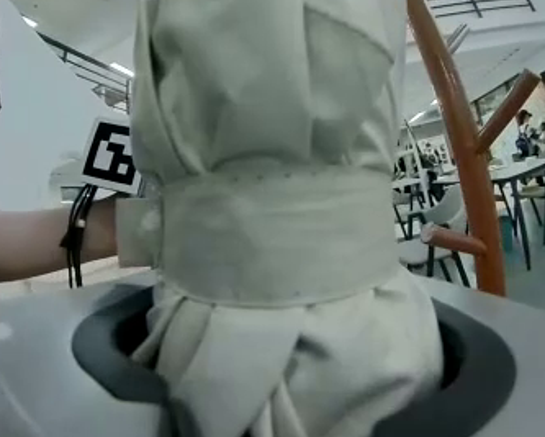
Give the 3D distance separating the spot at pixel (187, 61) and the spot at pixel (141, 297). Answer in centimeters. Approx. 8.1 centimeters
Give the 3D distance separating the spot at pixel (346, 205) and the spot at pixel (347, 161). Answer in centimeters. Approx. 1.4 centimeters
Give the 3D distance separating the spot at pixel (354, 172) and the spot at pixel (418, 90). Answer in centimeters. Approx. 546.9 centimeters
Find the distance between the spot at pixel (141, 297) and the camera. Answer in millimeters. Approx. 86 millimeters
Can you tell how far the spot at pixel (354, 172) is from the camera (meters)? Approx. 0.077 meters
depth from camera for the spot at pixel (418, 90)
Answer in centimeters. Approx. 401.5 centimeters
